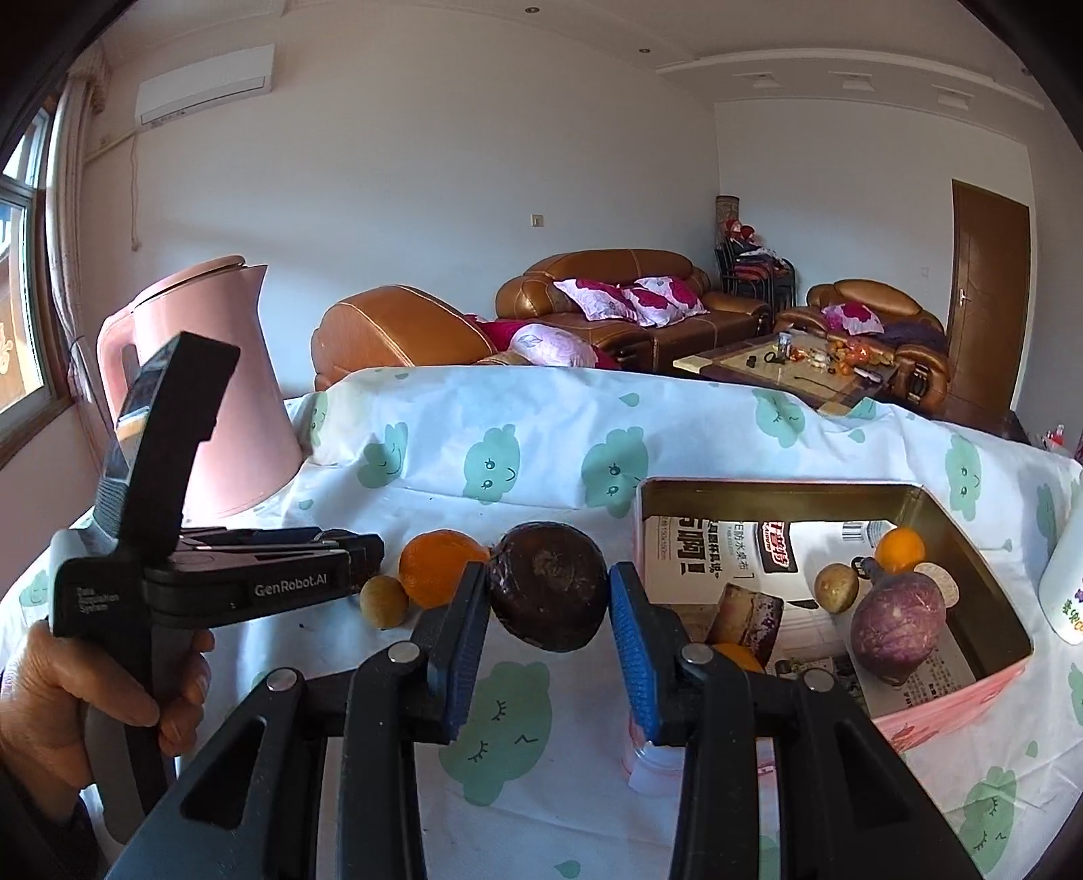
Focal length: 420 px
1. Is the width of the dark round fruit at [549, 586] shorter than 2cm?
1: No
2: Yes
1
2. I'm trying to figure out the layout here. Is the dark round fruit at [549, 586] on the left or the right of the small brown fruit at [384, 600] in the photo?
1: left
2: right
2
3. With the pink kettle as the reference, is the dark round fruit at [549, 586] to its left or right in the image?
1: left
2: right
2
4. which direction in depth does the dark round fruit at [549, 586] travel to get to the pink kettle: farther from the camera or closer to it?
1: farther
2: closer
1
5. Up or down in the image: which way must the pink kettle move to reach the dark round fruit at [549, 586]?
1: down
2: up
1
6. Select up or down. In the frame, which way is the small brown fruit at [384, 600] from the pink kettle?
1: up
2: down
2
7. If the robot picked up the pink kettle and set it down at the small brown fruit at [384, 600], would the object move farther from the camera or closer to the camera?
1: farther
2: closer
2
